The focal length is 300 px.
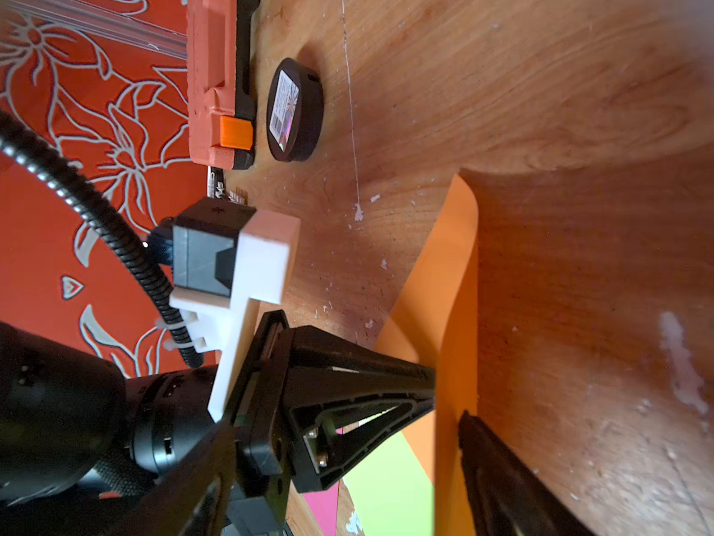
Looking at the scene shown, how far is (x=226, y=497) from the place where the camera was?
3.49 inches

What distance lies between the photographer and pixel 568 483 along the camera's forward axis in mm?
124

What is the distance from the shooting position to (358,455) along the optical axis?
16.6 centimetres

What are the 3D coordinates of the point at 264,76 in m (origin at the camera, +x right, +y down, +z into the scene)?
(-0.114, -0.219, 0.367)

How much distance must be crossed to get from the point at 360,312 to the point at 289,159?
0.15m

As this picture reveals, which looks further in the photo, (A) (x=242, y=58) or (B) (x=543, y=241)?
(A) (x=242, y=58)

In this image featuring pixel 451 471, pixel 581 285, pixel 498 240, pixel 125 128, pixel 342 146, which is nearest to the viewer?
pixel 451 471

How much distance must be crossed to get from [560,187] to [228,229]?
0.13 metres

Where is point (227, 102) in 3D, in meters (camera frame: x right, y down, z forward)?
(-0.161, -0.192, 0.368)

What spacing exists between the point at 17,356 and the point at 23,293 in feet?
2.03

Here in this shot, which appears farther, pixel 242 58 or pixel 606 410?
pixel 242 58

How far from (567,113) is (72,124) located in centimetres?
80.3

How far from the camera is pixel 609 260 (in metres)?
0.11

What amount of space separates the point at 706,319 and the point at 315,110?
256 millimetres

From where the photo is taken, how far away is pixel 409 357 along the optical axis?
0.19 m

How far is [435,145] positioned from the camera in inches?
6.59

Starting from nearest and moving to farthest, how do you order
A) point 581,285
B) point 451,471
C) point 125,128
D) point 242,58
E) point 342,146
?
point 451,471 < point 581,285 < point 342,146 < point 242,58 < point 125,128

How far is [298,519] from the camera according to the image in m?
0.35

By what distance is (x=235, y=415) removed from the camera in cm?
13.9

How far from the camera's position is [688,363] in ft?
0.32

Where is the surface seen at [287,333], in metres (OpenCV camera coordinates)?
(-0.042, 0.036, 0.178)

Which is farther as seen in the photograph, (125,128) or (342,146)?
(125,128)

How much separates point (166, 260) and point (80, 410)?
8.0cm
